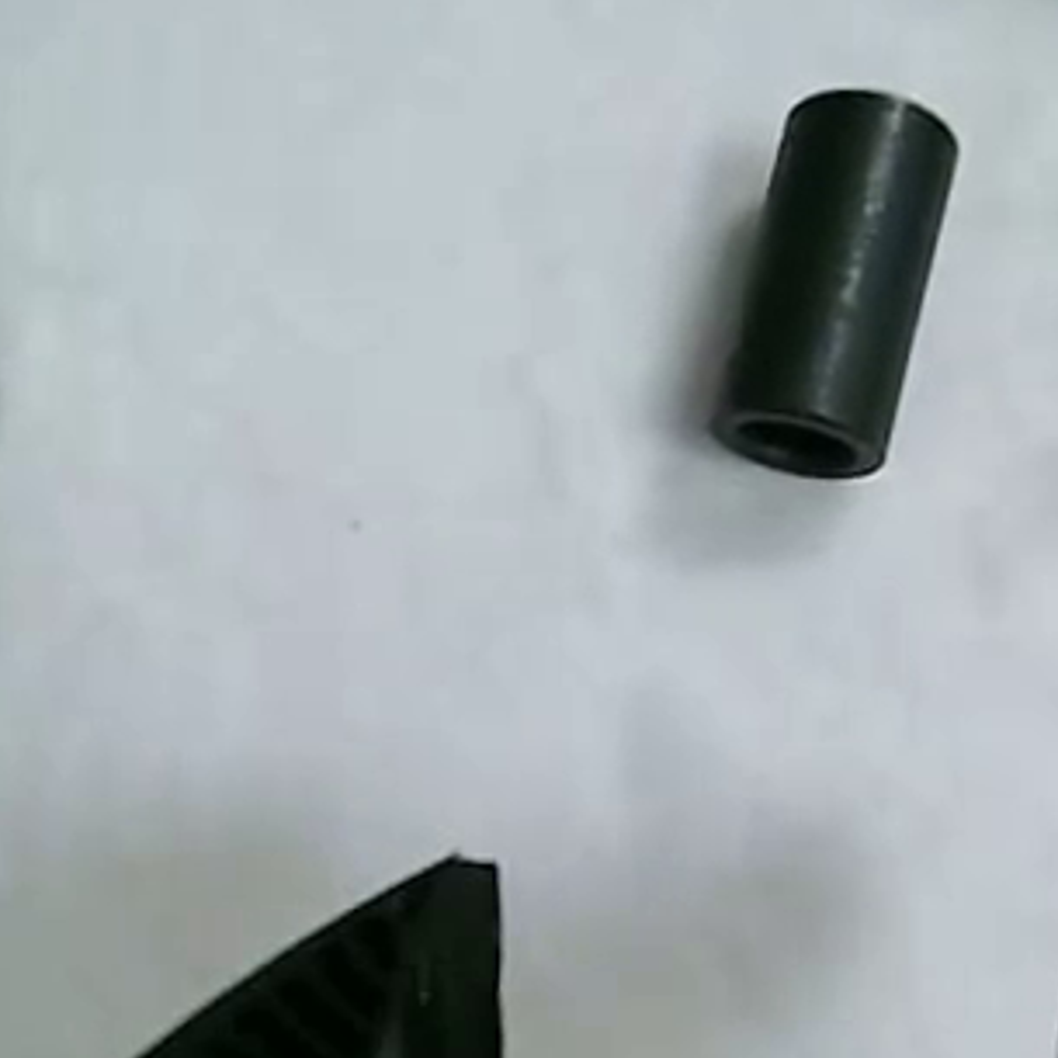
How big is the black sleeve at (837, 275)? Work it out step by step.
Real span ≈ 3.9 cm
Opposite edges: (790, 474), (880, 96)
Span in the image = √((880 - 790)² + (474 - 96)²) = 389 px
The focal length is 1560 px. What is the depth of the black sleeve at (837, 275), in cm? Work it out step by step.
Depth = focal length × real span / span in the image = 1560 × 3.9 / 389 = 15.6 cm
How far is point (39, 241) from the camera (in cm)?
18.1
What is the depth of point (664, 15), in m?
0.18
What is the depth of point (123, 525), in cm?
17.1
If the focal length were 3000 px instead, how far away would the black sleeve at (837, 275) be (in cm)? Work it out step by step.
Depth = focal length × real span / span in the image = 3000 × 3.9 / 389 = 30.1 cm
